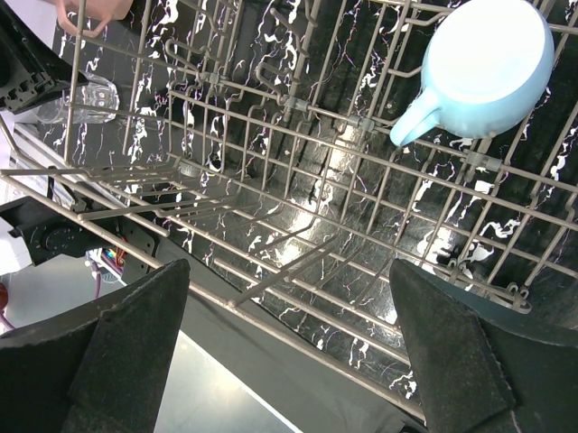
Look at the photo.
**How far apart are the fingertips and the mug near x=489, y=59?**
161 mm

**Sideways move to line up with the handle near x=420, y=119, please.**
right: 89 mm

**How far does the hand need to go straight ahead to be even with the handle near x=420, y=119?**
125 mm

